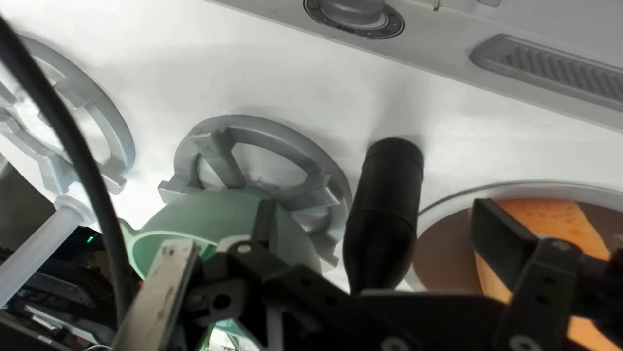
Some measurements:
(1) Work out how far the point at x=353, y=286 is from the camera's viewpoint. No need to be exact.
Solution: About 15 cm from the camera.
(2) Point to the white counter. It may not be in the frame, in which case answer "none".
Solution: x=292, y=83
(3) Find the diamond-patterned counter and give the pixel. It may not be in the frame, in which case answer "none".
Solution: none
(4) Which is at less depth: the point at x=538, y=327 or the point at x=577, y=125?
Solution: It looks like the point at x=538, y=327 is nearer.
